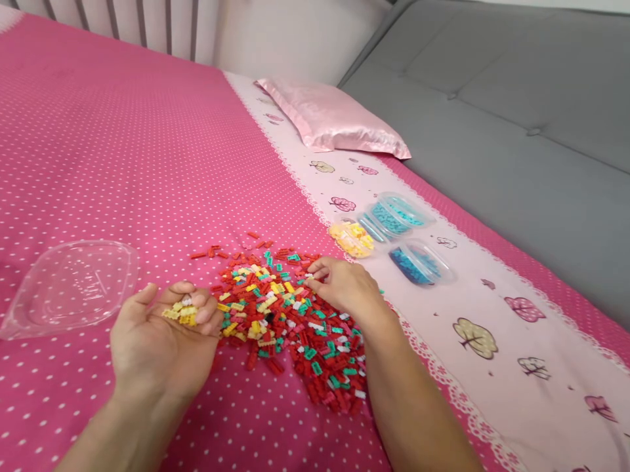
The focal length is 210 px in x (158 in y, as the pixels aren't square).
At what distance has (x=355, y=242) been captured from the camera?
1.335ft

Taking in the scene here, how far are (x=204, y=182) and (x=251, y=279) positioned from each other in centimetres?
27.4

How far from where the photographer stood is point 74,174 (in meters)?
0.26

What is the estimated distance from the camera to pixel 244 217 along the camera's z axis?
354 mm

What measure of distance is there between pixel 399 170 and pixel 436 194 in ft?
0.59

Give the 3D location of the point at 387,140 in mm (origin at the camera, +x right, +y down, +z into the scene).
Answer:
(272, -492, 879)

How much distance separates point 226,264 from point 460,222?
749 mm

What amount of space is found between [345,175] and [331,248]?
0.40 m

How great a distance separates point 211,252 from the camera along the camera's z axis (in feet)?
0.88

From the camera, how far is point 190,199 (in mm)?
324

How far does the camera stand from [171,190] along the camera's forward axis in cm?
31.8

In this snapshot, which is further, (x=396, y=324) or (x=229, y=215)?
(x=229, y=215)

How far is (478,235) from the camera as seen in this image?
2.382ft

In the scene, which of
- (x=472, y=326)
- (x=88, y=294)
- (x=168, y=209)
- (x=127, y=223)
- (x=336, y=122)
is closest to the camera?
(x=88, y=294)

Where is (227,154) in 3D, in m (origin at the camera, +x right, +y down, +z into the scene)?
(-0.213, -0.266, 0.481)

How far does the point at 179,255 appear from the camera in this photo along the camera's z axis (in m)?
0.24

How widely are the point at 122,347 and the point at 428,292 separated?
476 mm

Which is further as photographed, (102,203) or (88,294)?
(102,203)

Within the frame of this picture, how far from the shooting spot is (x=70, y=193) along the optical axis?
234mm

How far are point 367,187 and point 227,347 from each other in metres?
0.64

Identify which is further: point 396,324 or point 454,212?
point 454,212

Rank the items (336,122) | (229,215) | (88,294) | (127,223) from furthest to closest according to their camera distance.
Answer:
(336,122), (229,215), (127,223), (88,294)

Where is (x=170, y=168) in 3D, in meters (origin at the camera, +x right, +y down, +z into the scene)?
(-0.274, -0.170, 0.354)
